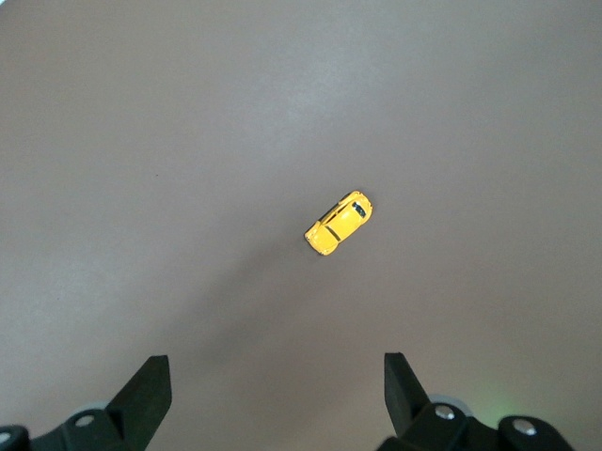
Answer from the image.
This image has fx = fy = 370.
Can you see the car? Return a boolean.
Answer: True
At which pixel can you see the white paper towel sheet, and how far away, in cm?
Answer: I can't see the white paper towel sheet here.
